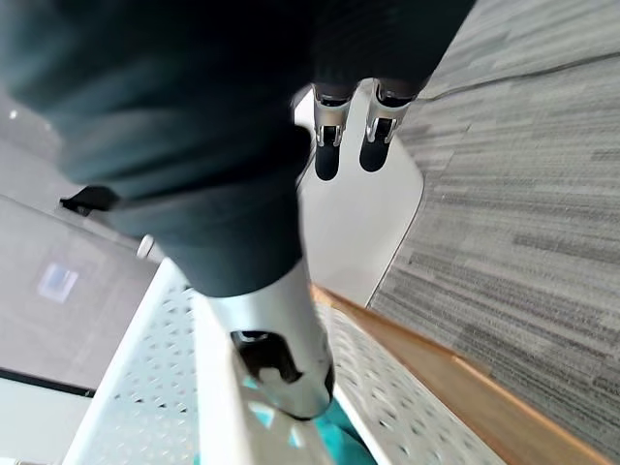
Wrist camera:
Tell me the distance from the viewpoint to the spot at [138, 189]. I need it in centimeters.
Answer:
5.8 centimeters
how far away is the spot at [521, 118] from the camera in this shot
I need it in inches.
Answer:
24.5 inches
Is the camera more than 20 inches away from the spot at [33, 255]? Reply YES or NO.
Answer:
YES
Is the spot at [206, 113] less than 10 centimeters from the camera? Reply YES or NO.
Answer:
YES
